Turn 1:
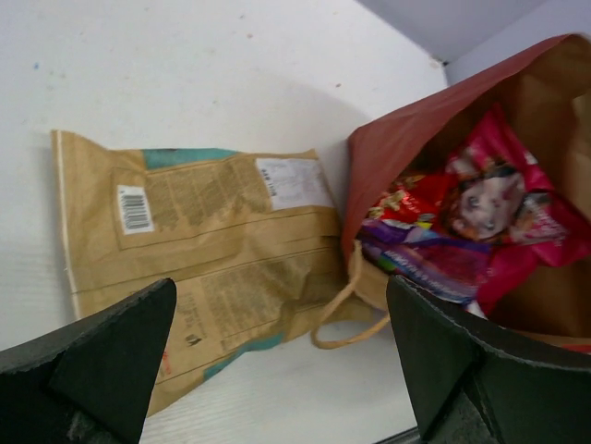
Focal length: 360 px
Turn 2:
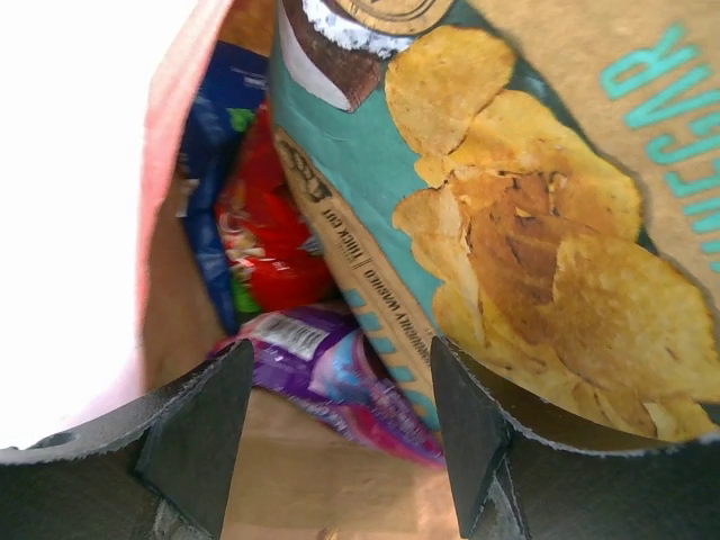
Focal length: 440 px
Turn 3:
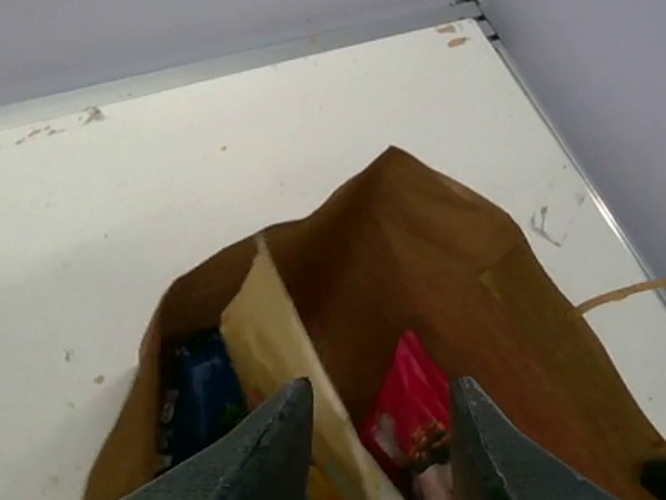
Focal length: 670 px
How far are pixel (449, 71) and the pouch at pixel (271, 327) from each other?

Best guess: 50.9 centimeters.

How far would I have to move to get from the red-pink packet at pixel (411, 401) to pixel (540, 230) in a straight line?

approx 35.2 centimeters

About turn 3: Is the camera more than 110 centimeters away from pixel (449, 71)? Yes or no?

no

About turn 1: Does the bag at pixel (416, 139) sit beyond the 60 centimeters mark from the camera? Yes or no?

no

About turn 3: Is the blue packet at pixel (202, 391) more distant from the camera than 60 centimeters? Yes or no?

no

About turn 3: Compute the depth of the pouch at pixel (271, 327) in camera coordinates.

Looks like 30.1 centimeters.

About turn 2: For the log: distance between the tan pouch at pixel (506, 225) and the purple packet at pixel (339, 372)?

That's roughly 12.2 centimeters.

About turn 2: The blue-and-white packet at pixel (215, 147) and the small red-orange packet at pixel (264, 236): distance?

They're about 5.7 centimeters apart.

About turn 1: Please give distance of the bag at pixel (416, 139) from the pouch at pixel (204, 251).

I get 22.2 centimeters.

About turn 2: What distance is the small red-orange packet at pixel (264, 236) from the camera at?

Depth: 22.1 centimeters.

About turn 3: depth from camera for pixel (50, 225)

Its depth is about 51.9 centimeters.

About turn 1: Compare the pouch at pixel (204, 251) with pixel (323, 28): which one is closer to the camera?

The pouch at pixel (204, 251) is nearer the lens.

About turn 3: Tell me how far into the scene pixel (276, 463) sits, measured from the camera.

Roughly 10.2 centimeters.

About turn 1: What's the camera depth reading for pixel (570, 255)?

I'd say 34.2 centimeters.

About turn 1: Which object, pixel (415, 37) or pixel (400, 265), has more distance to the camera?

Pixel (415, 37) is deeper.

